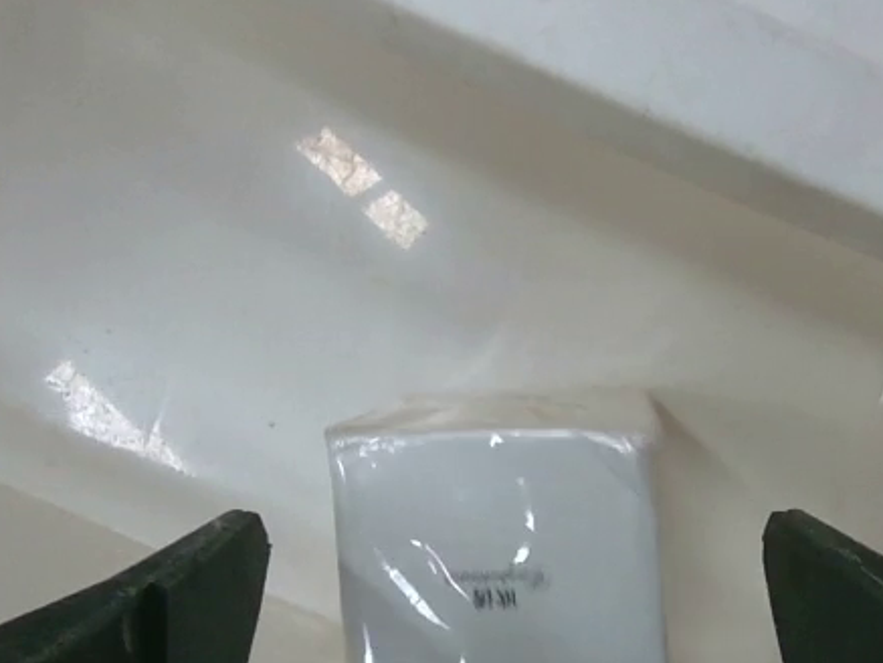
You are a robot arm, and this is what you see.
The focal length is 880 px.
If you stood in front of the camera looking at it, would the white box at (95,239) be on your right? yes
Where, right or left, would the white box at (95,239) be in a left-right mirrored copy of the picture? right
